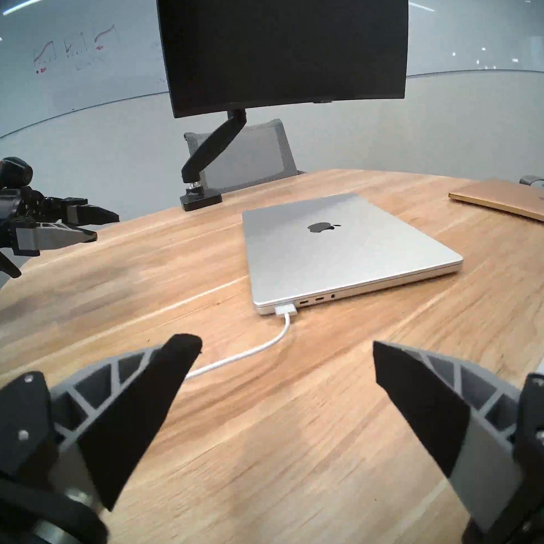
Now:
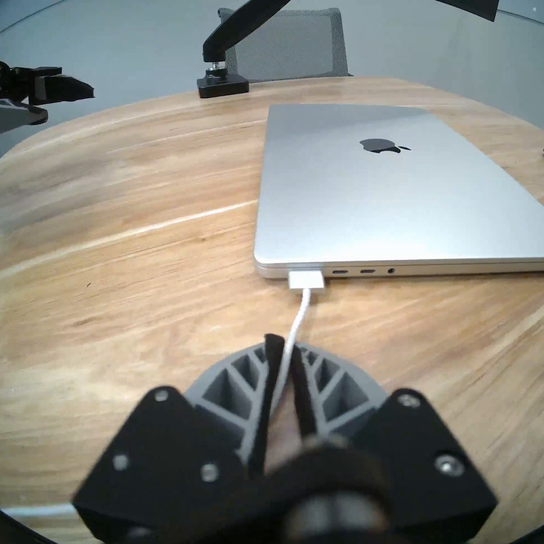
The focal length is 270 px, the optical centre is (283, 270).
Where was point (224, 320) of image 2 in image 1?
[242, 340]
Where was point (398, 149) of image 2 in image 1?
[333, 227]
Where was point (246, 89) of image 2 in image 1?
[219, 200]
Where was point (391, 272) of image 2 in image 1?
[334, 296]
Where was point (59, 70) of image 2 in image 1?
[85, 201]
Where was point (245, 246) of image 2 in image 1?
[246, 302]
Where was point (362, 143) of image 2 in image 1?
[309, 227]
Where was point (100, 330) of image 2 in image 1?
hidden
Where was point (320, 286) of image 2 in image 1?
[294, 310]
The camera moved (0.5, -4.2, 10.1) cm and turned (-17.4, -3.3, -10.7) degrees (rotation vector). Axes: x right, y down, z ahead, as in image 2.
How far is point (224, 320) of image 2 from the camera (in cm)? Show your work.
Match in image 1: (242, 340)
Lens distortion: small
With the camera's turn undone = (242, 340) rotated by (17.4, 3.3, 10.7) degrees = (254, 250)
Disparity in y = 250 - 320 = -70 px
Pixels from centre = 250 - 270 = -20 px
Depth = (focal length * move down - pixels from centre * move ahead) / disparity = (270 * (-4.2) - (-20) * 10.1) / (-70) = (-1134 - (-202)) / (-70) = -932 / (-70) = 13.3 cm
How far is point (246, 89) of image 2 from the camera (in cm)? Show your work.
Match in image 1: (219, 200)
Lens distortion: too large to triangulate
Depth by eye: about 50.4 cm
